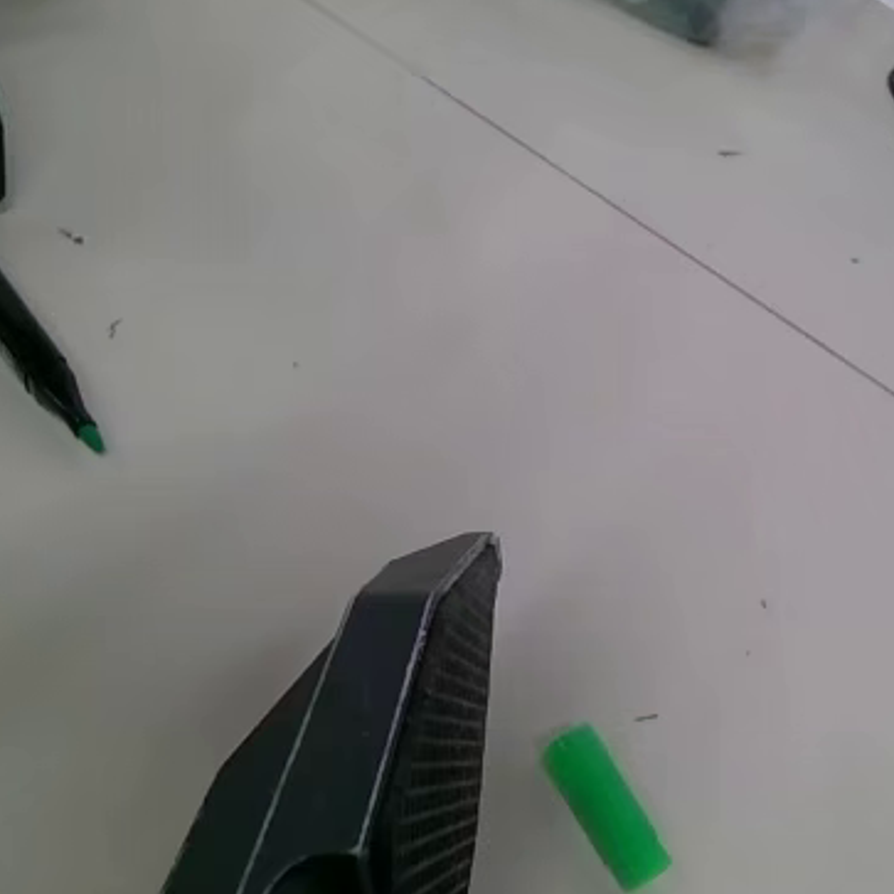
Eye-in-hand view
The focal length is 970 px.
- the small green marker cap at (577, 757) major axis length: 31 mm.
- the small green marker cap at (577, 757) physical width: 12 mm.
